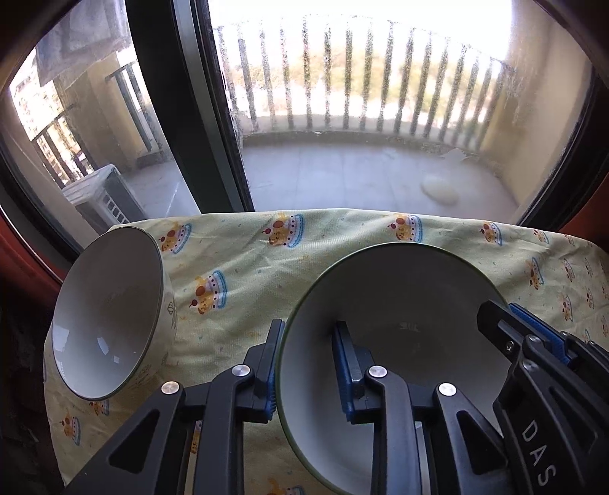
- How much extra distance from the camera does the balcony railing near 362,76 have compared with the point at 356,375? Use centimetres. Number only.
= 18.2
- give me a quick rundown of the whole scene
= Two bowls sit on a pale yellow cloth with a small cartoon print, with black gripper fingers reaching in from the bottom and right. Behind them is a window looking out on a balcony with a railing and what looks like an AC unit on the left.
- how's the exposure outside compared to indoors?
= The outside is blown out in places, while the indoor foreground is noticeably darker.
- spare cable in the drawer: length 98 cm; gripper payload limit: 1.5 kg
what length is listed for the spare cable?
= The spare cable is listed as 98 cm long.
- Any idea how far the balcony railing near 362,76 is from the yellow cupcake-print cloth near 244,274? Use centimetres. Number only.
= 32.8
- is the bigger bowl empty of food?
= Yes, there's no food in the bigger bowl.
